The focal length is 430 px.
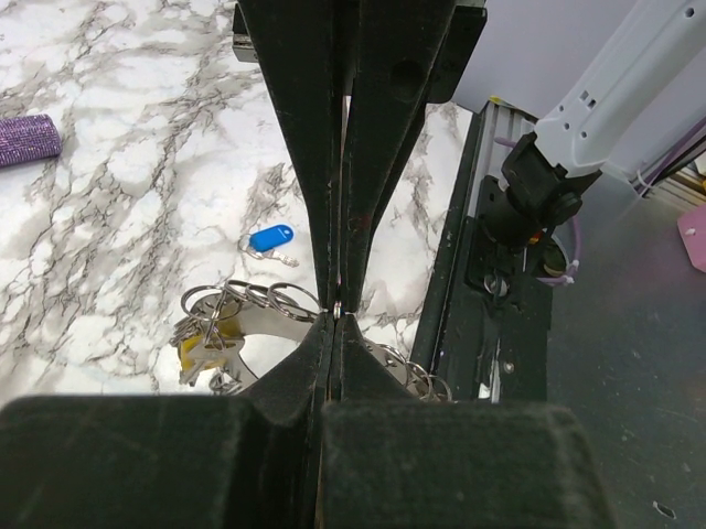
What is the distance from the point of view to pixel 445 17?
8.7 cm

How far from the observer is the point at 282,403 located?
74mm

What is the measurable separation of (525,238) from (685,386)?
26.6 cm

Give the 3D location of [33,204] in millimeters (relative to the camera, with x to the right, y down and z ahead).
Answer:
(-287, -58, 380)

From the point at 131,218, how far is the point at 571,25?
64.2 cm

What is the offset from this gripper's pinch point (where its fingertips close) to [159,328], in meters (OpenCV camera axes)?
(-0.157, 0.031, 0.209)

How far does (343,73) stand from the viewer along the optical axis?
0.107m

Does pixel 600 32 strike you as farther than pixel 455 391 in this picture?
Yes

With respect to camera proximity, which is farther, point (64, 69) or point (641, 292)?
point (641, 292)

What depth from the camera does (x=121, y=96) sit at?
479mm

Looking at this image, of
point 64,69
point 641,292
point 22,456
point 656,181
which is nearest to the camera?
point 22,456

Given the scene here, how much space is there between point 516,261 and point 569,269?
3.28 inches

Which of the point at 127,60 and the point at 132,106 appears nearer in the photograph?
the point at 132,106

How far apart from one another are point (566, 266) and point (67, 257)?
1.838 ft

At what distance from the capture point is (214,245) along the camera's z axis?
1.368 feet

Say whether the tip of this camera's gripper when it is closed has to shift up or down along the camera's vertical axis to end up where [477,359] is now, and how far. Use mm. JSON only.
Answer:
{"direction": "down", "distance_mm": 74}

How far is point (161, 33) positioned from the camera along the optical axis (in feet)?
1.828

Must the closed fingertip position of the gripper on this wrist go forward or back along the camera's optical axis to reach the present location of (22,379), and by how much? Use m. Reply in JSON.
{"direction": "forward", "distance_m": 0.159}

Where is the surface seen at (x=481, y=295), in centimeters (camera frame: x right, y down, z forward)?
(14.3, 3.0, 49.3)

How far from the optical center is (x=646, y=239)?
0.659 meters

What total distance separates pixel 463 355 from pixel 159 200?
0.343m

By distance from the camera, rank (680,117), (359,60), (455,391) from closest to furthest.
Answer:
1. (359,60)
2. (455,391)
3. (680,117)

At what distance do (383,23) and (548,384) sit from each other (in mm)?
450

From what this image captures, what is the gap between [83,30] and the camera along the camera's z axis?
516 millimetres

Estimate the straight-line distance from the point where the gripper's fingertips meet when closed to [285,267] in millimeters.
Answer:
287

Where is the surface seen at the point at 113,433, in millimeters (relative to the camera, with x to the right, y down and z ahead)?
(-18, 12, 32)

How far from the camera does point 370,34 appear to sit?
0.091m
